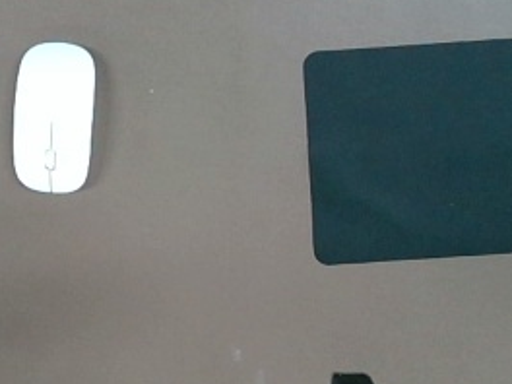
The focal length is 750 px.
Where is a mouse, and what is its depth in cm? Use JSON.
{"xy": [57, 82], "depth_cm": 56.0}
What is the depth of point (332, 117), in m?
0.564
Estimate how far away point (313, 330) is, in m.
0.578
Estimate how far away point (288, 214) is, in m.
0.571
